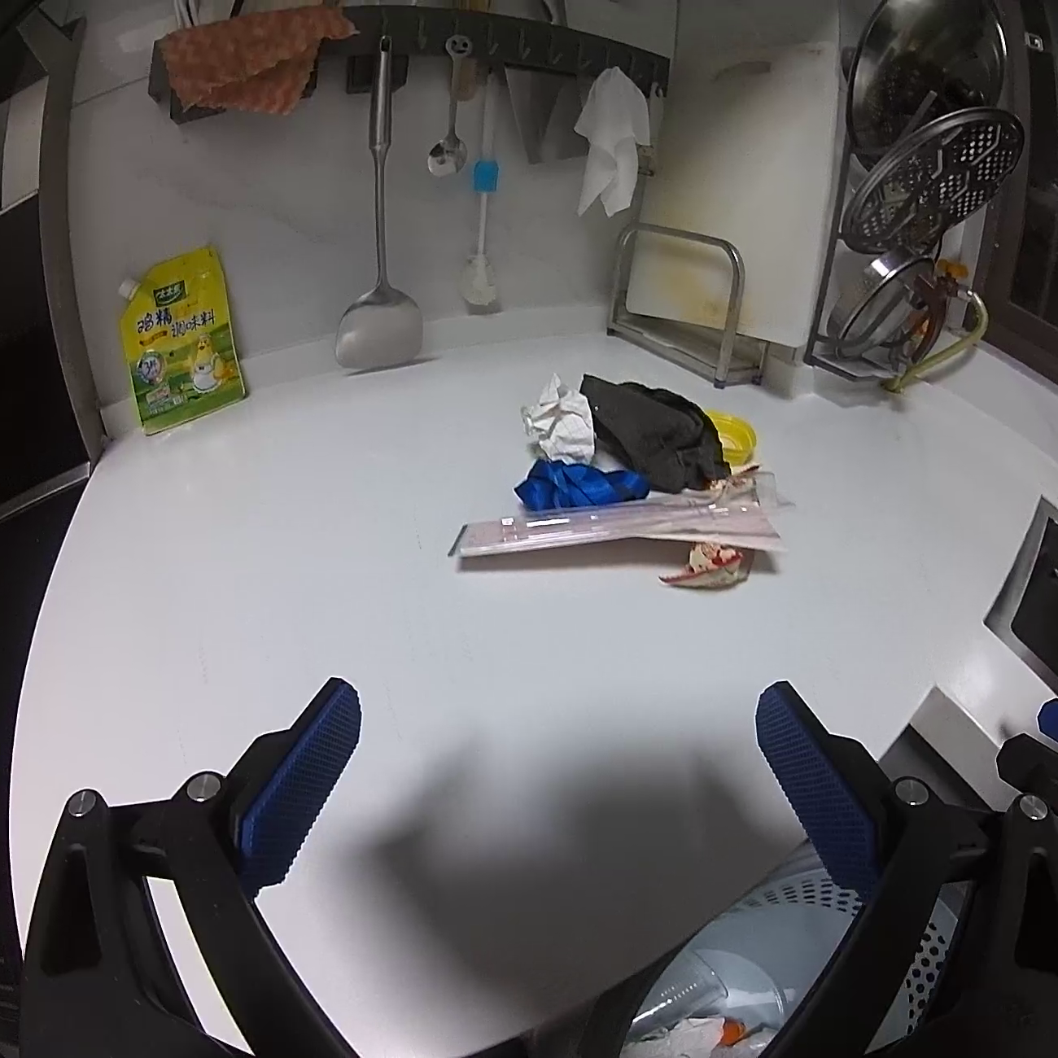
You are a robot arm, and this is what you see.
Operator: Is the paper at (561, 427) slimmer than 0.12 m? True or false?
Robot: True.
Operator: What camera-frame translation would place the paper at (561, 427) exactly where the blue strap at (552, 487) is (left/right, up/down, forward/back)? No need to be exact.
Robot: 0.01 m to the left, 0.04 m down and 0.03 m back.
